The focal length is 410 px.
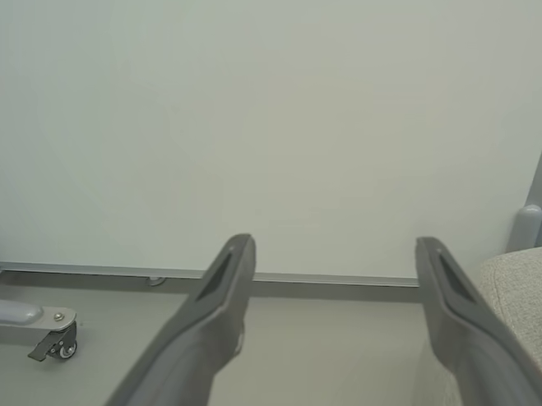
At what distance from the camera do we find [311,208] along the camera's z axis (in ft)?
2.096

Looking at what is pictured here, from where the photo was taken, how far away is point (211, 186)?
2.130 ft

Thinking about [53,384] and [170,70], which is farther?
[53,384]

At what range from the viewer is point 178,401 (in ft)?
0.226

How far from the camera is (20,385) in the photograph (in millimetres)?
664

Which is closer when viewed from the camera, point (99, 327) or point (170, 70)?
point (170, 70)

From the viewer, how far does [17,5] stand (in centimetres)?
55.2

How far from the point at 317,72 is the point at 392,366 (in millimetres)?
460

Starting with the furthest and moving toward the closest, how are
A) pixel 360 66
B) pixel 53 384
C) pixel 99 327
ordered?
pixel 99 327
pixel 53 384
pixel 360 66

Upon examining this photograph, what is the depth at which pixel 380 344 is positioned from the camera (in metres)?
0.655

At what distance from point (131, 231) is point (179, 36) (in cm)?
34.3

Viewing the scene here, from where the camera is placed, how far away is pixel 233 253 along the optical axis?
101 mm

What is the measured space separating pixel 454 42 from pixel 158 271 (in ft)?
2.000

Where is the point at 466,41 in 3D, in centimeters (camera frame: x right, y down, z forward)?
(24.3, -20.2, 47.9)

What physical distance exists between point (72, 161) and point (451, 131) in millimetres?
574

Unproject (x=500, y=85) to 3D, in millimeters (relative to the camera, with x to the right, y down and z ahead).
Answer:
(300, -155, 497)

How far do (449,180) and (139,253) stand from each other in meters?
0.540

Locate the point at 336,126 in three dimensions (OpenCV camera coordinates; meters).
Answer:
(0.094, -0.108, 0.565)

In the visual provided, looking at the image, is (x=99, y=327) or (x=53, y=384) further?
(x=99, y=327)

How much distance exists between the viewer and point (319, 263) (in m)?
0.695

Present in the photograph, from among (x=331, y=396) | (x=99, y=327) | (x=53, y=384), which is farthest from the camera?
(x=99, y=327)

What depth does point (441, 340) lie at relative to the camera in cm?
8.2

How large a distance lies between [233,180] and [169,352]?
56.5 cm
